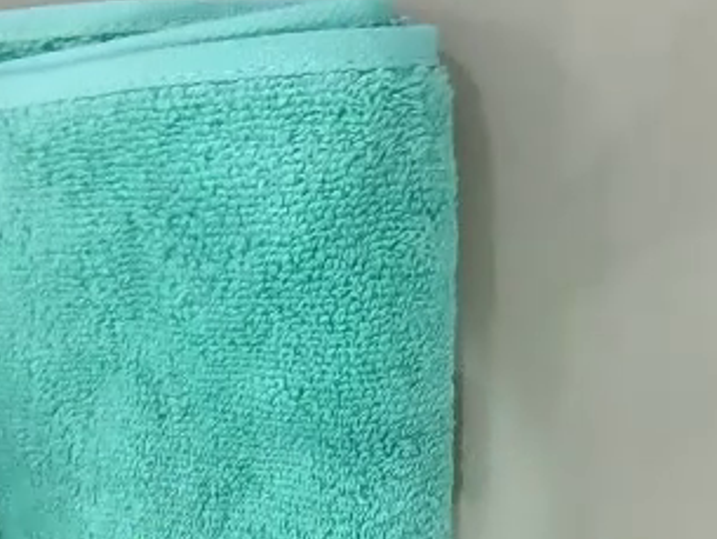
viewer distance to the cloth at pixel x=114, y=363 (inches): 6.9
the cloth at pixel x=114, y=363 / the spot at pixel x=271, y=504 distance (inches): 1.8
the spot at pixel x=271, y=504 camera depth (inches): 6.7
the spot at pixel x=431, y=20 distance to camera (inches): 6.5
the spot at pixel x=431, y=20 to the spot at pixel x=704, y=380 dist (inches): 3.7
the spot at pixel x=12, y=208 distance from viewpoint (inches): 6.7
direct distance the spot at pixel x=36, y=142–the spot at pixel x=501, y=502 (inches): 5.0
